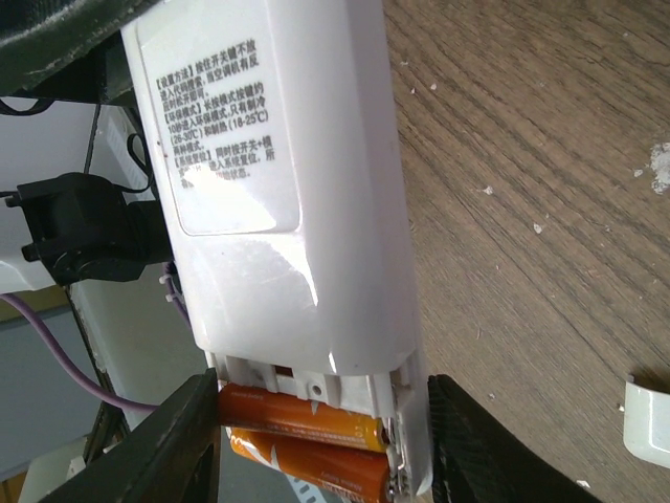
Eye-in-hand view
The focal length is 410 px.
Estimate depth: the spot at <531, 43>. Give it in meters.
~0.20 meters

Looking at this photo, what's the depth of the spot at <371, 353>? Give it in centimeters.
~7 centimeters

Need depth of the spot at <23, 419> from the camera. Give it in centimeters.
~275 centimeters

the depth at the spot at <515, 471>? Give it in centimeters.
~6 centimeters

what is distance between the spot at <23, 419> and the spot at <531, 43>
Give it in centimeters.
~360 centimeters

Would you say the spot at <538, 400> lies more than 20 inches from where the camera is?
no

